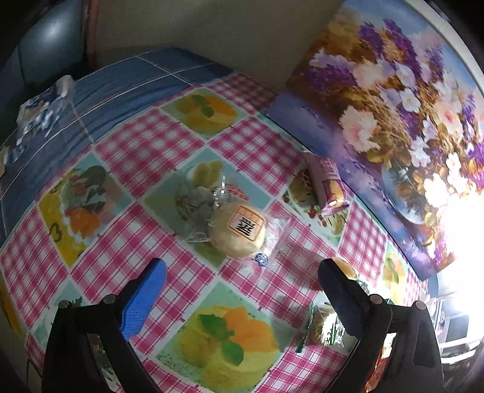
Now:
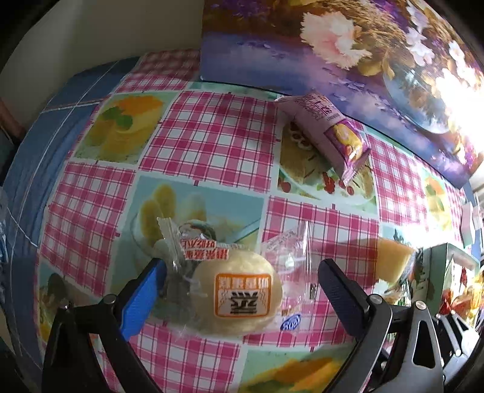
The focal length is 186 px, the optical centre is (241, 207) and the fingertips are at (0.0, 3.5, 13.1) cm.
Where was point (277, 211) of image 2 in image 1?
[275, 209]
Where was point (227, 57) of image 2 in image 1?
[290, 111]
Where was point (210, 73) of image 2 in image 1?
[274, 115]
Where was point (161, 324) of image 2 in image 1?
[171, 234]
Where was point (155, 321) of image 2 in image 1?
[168, 230]
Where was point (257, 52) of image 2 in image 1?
[309, 117]
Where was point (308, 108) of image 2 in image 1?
[320, 164]
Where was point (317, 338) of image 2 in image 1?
[266, 301]
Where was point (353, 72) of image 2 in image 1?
[362, 155]
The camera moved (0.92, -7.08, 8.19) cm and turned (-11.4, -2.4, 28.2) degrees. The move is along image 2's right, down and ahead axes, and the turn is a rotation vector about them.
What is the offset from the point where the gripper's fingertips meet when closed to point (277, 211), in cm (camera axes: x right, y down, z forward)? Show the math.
Same point in image 1: (275, 209)
Lens distortion: small
Corrected for the turn = (275, 209) rotated by (11.4, 2.4, -28.2) degrees = (271, 154)
Disparity in y = 154 - 211 = -57 px
Pixels from centre = 154 - 207 = -53 px
Depth = (focal length × move down - pixels from centre × move ahead) / disparity = (186 × (-7.08) - (-53) × 8.19) / (-57) = (-1316.88 - (-434.07)) / (-57) = -882.81 / (-57) = 15.5 cm
Right of the camera = (x - centre x) × depth / focal length = (277 - 241) × 15.5 / 186 = 3.0 cm
Down from the camera = (y - centre y) × depth / focal length = (211 - 207) × 15.5 / 186 = 0.3 cm
Offset = (right, down, depth) - fingertips = (3.0, 0.3, 15.5) - (0.0, 3.5, 13.1) = (3.0, -3.2, 2.4) cm
If I closed now, would that point be between the fingertips? no
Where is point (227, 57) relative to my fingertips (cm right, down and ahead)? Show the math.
Same point in image 1: (290, 111)
Lens distortion: too large to triangulate
Depth ≈ 17.1 cm
Right of the camera ≈ -1.7 cm
Down from the camera ≈ -18.2 cm
Offset = (right, down, depth) - fingertips = (-1.7, -18.2, 17.1) - (0.0, 3.5, 13.1) = (-1.7, -21.7, 4.0) cm
If I closed now, would that point be between the fingertips? no
